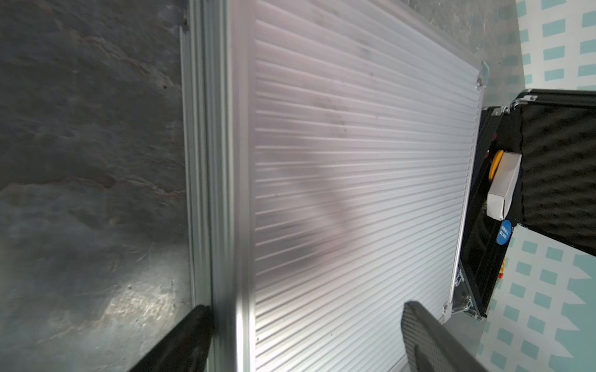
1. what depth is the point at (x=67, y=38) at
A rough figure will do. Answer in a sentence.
The z-distance from the camera to the point at (x=67, y=38) is 9cm.
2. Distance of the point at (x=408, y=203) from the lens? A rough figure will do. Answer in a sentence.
The depth of the point at (x=408, y=203) is 15cm.
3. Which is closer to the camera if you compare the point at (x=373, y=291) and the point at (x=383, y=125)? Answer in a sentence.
When the point at (x=373, y=291) and the point at (x=383, y=125) are compared by distance to the camera, the closer is the point at (x=383, y=125).
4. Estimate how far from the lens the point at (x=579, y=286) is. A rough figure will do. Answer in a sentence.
Looking through the camera, the point at (x=579, y=286) is about 56cm away.
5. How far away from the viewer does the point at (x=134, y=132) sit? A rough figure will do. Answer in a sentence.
From the viewpoint of this photo, the point at (x=134, y=132) is 10cm away.
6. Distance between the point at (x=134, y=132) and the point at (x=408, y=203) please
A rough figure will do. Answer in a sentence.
The segment joining the point at (x=134, y=132) and the point at (x=408, y=203) has a length of 16cm.
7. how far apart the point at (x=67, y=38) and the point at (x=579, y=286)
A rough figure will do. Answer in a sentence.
As the crow flies, the point at (x=67, y=38) to the point at (x=579, y=286) is 96cm.
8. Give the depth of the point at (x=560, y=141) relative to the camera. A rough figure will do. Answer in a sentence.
From the lens, the point at (x=560, y=141) is about 31cm away.
